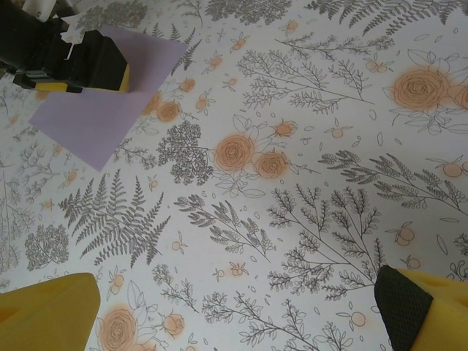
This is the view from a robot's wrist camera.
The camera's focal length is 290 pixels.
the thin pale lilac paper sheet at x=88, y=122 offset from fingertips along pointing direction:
0.305 meters
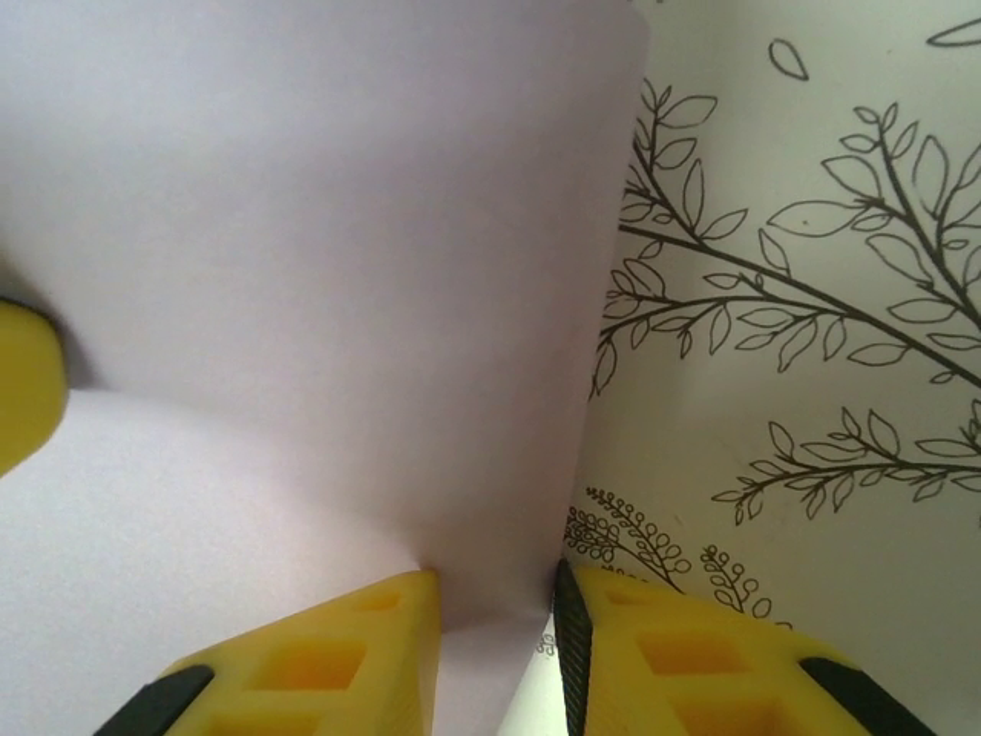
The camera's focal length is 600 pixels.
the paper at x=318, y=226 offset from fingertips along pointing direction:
0.018 meters
